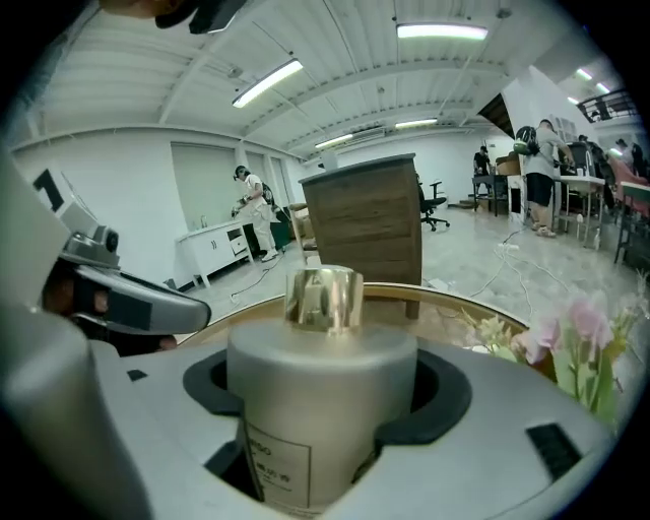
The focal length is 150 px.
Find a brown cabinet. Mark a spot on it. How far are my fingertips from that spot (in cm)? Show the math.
Where the fingertips would meet: pixel (313, 330), depth ≈ 10.7 cm
Brown cabinet: pixel (364, 229), depth ≈ 62.3 cm
Forward = object depth − fingertip depth = 62.3 − 10.7 = 51.6 cm
Right of the fingertips ≈ 18.0 cm
Down from the fingertips ≈ -17.5 cm
Distance = √(forward² + right² + down²) = √(51.6² + 18.0² + (-17.5)²) = 57.4 cm
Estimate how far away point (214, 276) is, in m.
2.270
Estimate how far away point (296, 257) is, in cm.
229.8
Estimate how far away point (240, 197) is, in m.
3.158
